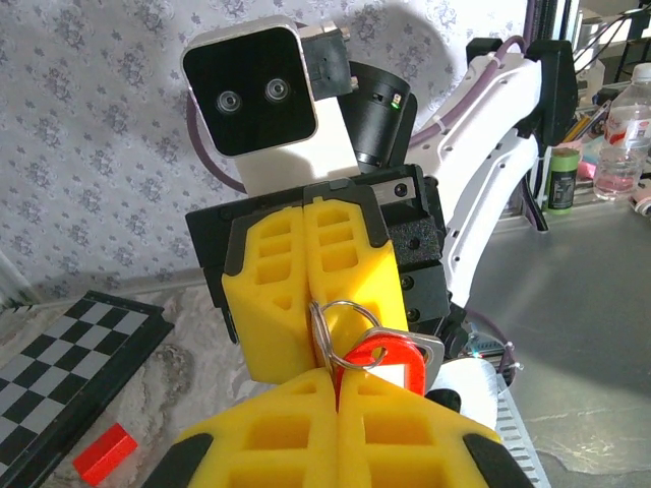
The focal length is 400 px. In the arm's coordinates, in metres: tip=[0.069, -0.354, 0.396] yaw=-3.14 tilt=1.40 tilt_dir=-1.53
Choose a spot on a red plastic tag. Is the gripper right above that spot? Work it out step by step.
Red plastic tag: pixel (392, 351)
Where the gripper would land: below the picture
Offset right in the picture ≈ 0.014 m
Offset up in the picture ≈ 0.011 m
Picture right, in the arm's axes = (cos(yaw), sin(yaw)) = (cos(-3.14), sin(-3.14)) = (-1.000, -0.002)
Picture up, in the arm's axes = (-sin(yaw), cos(yaw)) = (0.002, -1.000)
Move = offset right * picture right + offset up * picture up = 0.014 * (-1.000, -0.002) + 0.011 * (0.002, -1.000) = (-0.014, -0.011) m
Goal = tip + move = (0.069, -0.354) + (-0.014, -0.011) = (0.055, -0.365) m
Distance to move = sqrt((-0.014)^2 + (-0.011)^2) = 0.018 m
Lined up (within 0.02 m)? 0.018 < 0.02, so yes
